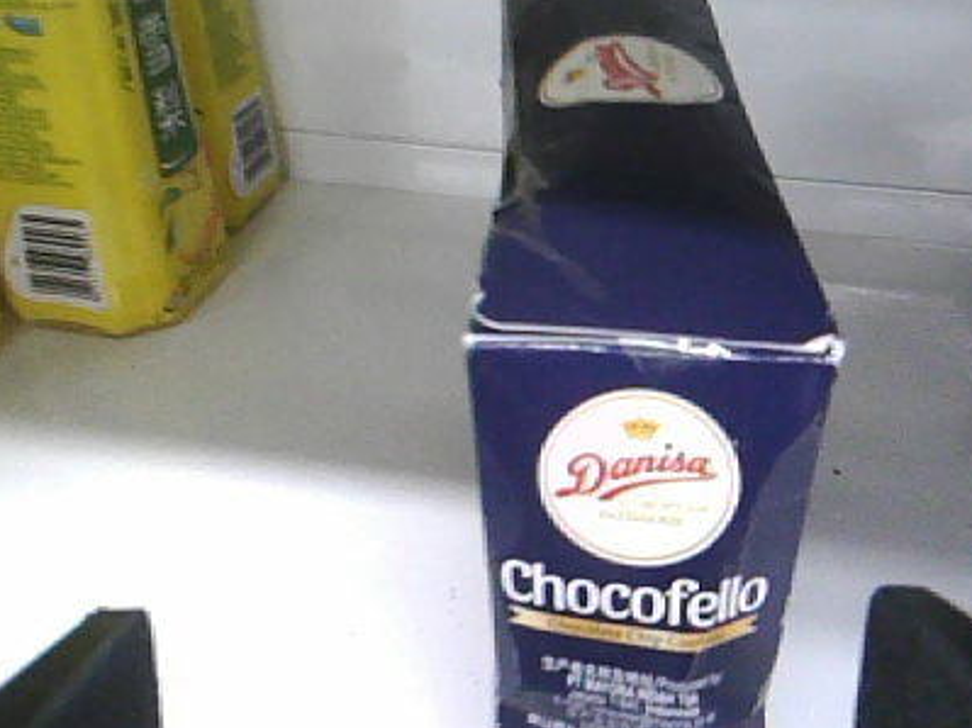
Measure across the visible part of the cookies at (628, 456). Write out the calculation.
Real span: about 3.9 cm
Endpoints: (476, 441), (812, 475)
Span in pixels = sqrt((812 - 476)^2 + (475 - 441)^2) = 338 px
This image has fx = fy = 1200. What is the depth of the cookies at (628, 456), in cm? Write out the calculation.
Depth = focal length * real span / span in pixels = 1200 * 3.9 / 338 = 13.8 cm
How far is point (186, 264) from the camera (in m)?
0.37
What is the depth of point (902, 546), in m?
0.28
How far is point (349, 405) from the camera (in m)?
0.33
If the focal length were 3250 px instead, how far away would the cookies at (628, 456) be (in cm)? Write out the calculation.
Depth = focal length * real span / span in pixels = 3250 * 3.9 / 338 = 37.5 cm
